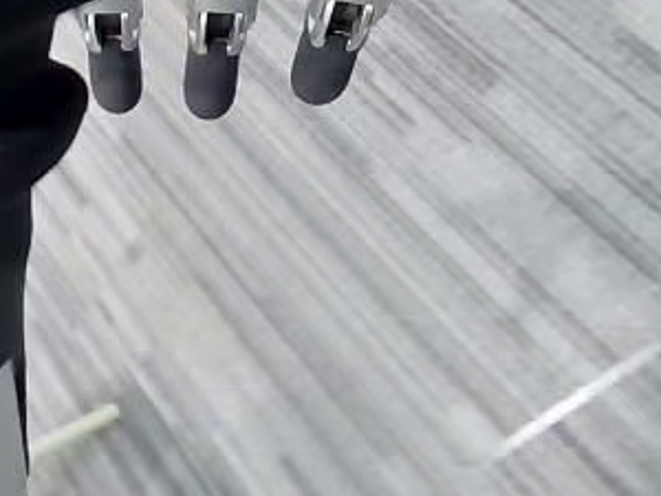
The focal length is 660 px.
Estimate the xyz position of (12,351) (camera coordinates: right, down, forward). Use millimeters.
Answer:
(-34, 11, 68)

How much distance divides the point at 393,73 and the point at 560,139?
0.183 m

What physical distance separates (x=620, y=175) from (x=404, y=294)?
259 mm

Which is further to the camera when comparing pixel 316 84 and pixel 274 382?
pixel 274 382

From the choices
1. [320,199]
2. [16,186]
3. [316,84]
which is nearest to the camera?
[16,186]

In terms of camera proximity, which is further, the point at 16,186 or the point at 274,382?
the point at 274,382

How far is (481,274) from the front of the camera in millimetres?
740

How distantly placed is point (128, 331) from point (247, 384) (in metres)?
0.257

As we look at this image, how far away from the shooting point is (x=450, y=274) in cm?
75.7

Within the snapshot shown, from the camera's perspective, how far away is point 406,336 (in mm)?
806

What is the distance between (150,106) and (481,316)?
532 mm

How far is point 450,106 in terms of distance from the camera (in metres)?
0.708

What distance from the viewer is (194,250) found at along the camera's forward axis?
95.5 cm

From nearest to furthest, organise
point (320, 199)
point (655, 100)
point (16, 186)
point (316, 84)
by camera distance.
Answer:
point (16, 186)
point (316, 84)
point (655, 100)
point (320, 199)

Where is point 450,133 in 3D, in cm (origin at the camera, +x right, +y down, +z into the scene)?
(12.3, -12.0, 71.6)

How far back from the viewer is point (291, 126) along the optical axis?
820 millimetres

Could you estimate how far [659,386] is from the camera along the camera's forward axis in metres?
0.669

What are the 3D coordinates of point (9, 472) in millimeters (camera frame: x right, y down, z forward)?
(-35, 25, 72)

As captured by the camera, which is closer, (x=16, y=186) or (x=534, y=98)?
(x=16, y=186)

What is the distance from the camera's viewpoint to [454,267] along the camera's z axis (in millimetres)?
754

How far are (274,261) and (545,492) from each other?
38.4cm

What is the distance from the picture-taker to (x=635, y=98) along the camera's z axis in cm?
61.6

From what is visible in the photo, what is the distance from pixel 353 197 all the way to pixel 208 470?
0.516 m
